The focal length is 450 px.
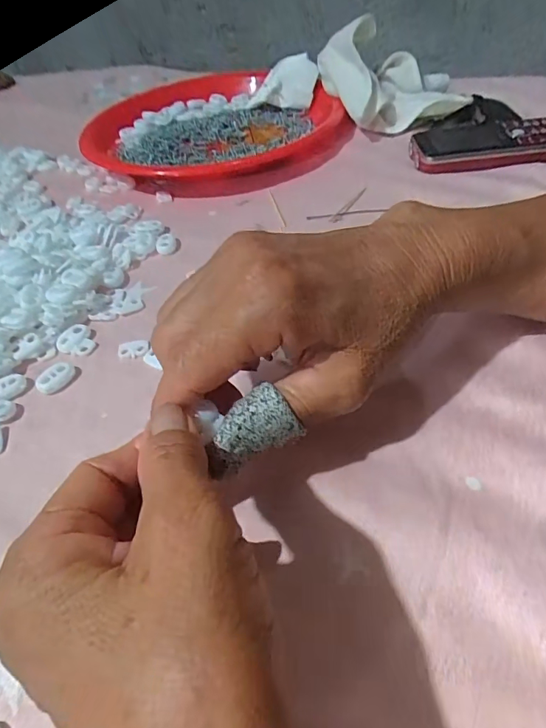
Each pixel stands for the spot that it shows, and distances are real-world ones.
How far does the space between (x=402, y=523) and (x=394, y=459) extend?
1.19 inches

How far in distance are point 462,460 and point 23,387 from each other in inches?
9.39

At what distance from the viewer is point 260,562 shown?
7.27 inches

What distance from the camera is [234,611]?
10.3 cm

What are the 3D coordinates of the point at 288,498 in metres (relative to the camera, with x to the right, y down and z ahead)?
(0.007, 0.060, 0.201)

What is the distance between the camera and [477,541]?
177mm

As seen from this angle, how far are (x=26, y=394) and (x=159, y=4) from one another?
2.586 ft

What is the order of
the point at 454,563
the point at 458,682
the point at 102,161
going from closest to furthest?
the point at 458,682 → the point at 454,563 → the point at 102,161

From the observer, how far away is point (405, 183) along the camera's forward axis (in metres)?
0.36

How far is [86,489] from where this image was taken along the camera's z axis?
150mm

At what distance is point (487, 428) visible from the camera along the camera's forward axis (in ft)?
0.69

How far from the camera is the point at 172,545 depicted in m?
0.11

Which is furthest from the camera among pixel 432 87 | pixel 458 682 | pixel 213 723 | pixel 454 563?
pixel 432 87

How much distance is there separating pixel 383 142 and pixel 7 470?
0.40 m

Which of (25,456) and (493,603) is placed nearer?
(493,603)

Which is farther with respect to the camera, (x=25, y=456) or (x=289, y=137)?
(x=289, y=137)

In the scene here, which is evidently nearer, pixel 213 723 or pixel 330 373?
pixel 213 723

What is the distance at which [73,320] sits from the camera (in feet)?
0.94

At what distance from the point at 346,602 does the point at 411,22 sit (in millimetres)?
846

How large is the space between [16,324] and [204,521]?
22.1 cm

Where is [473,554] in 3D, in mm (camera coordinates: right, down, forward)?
(77, 74, 174)

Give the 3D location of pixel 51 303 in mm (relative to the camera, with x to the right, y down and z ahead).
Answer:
(-140, -38, 286)

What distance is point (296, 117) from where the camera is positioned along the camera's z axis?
485mm
